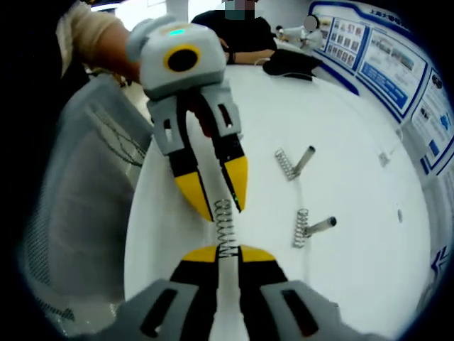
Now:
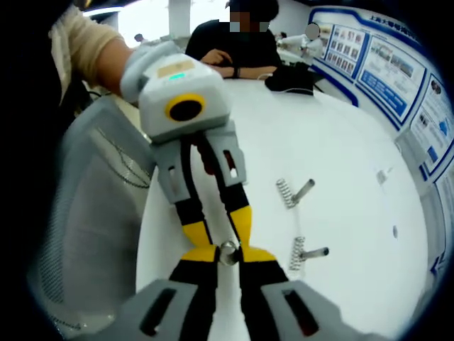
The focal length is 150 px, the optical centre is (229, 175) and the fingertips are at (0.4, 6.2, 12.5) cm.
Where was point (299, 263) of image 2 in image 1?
[303, 239]
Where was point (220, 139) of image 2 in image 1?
[215, 95]
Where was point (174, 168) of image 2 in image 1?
[169, 125]
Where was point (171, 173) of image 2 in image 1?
[167, 132]
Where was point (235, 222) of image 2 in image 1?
[230, 173]
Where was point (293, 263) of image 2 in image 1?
[296, 239]
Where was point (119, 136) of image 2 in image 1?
[116, 115]
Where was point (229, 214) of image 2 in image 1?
[223, 166]
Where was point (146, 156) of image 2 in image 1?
[143, 135]
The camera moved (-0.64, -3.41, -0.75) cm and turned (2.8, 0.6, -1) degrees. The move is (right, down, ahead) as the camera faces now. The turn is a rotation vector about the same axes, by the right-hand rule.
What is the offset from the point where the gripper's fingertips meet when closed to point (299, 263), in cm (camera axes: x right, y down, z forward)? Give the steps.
Match in image 1: (303, 239)
Lens distortion: too large to triangulate
Depth: about 17.5 cm
Right of the camera: about 10.3 cm
Down from the camera: about 13.0 cm
Offset = (right, down, depth) - fingertips = (10.3, 13.0, 17.5) - (0.4, 6.2, 12.5) = (9.9, 6.8, 5.0) cm
Would the fingertips close on that exact spot? no
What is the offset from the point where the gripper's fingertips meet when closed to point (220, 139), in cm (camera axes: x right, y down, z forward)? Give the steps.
Match in image 1: (215, 95)
Lens distortion: too large to triangulate
Depth: about 13.8 cm
Right of the camera = (x - centre x) * depth / focal length = (220 - 229) * 13.8 / 150 = -0.8 cm
Down from the camera = (y - centre y) * depth / focal length = (139 - 175) * 13.8 / 150 = -3.3 cm
Offset = (right, down, depth) - fingertips = (-0.8, -3.3, 13.8) - (0.4, 6.2, 12.5) = (-1.2, -9.5, 1.3) cm
Would the fingertips close on that exact spot? no
